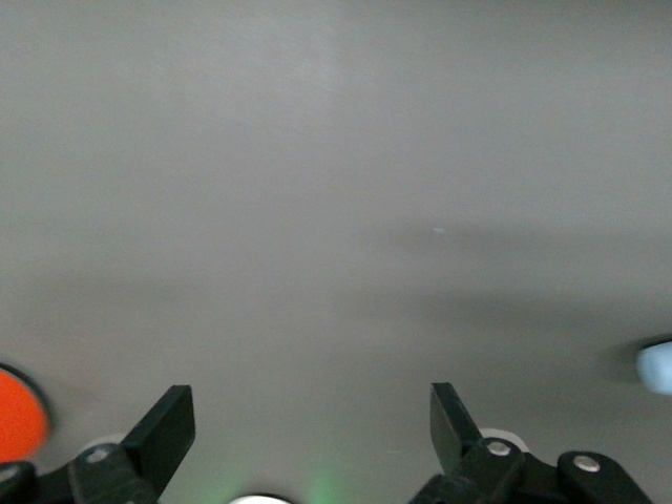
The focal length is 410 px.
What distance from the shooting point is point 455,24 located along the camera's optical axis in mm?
441

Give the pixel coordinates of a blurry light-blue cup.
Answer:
(657,368)

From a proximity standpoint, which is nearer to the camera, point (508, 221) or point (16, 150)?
point (508, 221)

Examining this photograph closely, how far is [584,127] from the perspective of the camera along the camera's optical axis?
18.04 inches

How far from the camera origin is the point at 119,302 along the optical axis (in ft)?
1.92

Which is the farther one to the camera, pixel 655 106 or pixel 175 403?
pixel 655 106

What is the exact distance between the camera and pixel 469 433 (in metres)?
0.12

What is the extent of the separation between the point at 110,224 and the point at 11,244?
0.16m

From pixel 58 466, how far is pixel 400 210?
0.72 meters

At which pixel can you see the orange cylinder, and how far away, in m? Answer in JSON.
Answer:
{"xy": [18, 412], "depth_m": 0.629}

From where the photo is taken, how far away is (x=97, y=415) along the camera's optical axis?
64.9 centimetres

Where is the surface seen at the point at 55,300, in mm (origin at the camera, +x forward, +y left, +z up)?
(594, 418, -65)

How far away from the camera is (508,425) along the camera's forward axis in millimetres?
579

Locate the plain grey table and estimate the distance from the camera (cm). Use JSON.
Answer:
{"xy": [336, 190], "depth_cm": 50.6}

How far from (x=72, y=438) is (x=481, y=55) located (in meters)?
0.83

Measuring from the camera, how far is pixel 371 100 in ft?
1.55

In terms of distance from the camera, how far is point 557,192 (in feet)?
1.58

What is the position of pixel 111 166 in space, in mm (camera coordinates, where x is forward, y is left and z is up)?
(525, 296, 117)

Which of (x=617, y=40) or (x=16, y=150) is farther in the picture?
(x=16, y=150)

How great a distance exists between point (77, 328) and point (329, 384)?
0.39 meters
